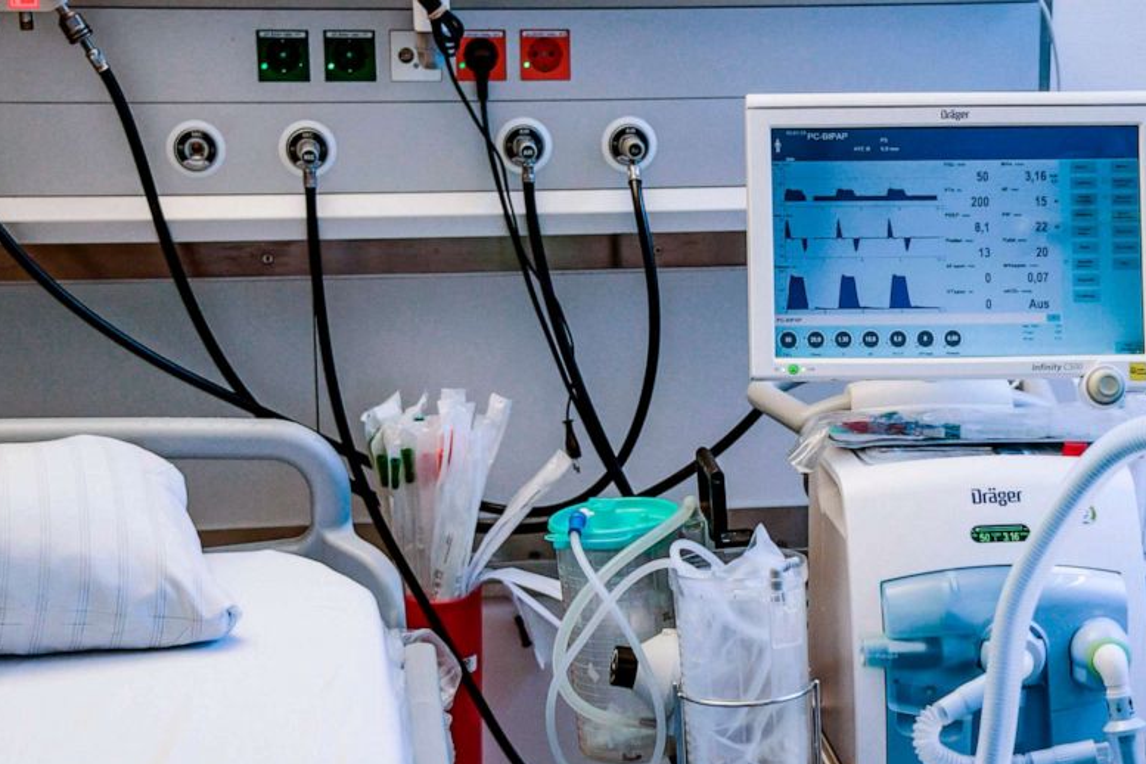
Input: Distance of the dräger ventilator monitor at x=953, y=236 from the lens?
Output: Around 1.74 metres.
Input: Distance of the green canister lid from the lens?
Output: Around 1.79 metres.
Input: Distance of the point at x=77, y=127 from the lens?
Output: Around 1.99 metres.
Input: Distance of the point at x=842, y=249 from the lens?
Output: Around 1.74 metres.
